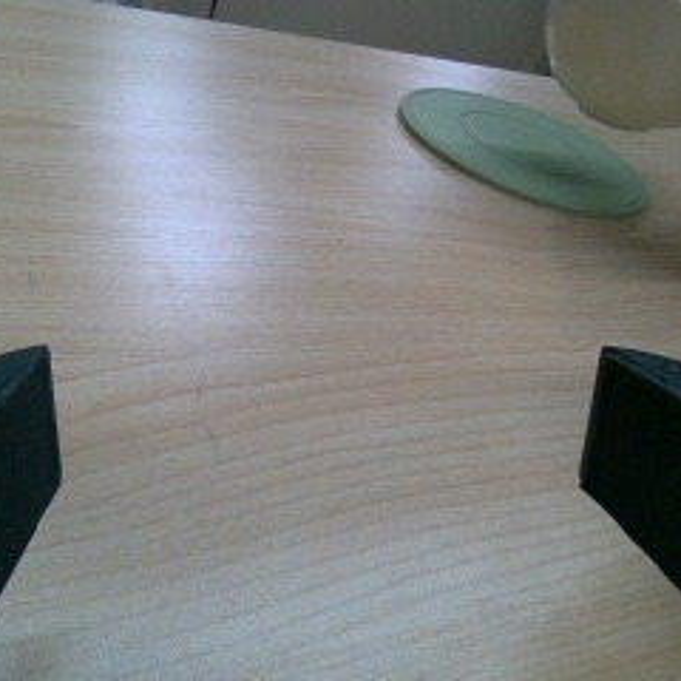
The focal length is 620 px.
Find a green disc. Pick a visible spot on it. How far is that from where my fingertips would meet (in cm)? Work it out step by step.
Where the fingertips would meet: at (319, 381), depth ≈ 11.4 cm
Green disc: at (495, 137), depth ≈ 37.7 cm
Forward = object depth − fingertip depth = 37.7 − 11.4 = 26.3 cm
Right of the fingertips ≈ 13.0 cm
Down from the fingertips ≈ -13.2 cm
Straight-line distance = √(forward² + right² + down²) = √(26.3² + 13.0² + (-13.2)²) = 32.2 cm
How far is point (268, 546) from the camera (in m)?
0.143
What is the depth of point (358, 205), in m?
0.278
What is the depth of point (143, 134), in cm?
28.0
